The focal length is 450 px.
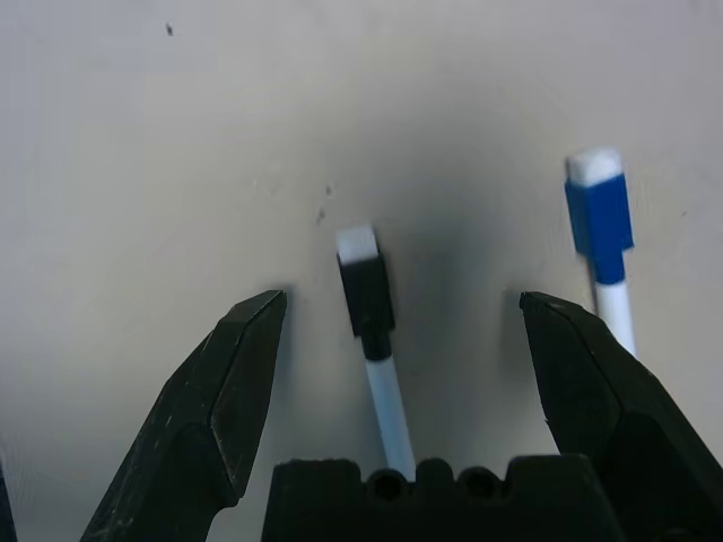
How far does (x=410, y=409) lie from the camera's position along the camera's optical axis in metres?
0.145

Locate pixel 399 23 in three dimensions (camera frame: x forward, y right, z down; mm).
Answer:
(106, 10, -59)

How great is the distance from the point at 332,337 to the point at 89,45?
0.095m

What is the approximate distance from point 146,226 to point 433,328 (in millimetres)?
86

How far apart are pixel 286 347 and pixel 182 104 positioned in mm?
71

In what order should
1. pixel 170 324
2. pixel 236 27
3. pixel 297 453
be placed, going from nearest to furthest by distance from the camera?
pixel 236 27, pixel 170 324, pixel 297 453

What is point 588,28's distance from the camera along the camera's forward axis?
0.111 meters

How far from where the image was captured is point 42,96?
0.102 metres

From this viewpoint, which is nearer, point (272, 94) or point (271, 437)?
point (272, 94)

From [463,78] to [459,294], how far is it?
5.9 cm

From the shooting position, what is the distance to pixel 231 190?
4.51 inches

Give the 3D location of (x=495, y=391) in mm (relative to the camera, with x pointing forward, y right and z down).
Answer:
(146, 46, 40)

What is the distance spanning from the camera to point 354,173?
0.117 m

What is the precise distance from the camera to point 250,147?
0.112 m

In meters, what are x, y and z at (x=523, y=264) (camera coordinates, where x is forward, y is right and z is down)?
(0.131, 0.049, -0.001)

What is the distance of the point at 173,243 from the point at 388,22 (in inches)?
3.05

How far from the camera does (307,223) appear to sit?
0.393ft

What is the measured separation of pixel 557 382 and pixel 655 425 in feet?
0.094

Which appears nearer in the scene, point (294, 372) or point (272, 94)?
point (272, 94)

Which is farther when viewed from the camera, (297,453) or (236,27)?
(297,453)

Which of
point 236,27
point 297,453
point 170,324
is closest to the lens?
point 236,27

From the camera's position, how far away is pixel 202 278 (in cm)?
12.2

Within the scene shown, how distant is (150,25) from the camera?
0.328 ft
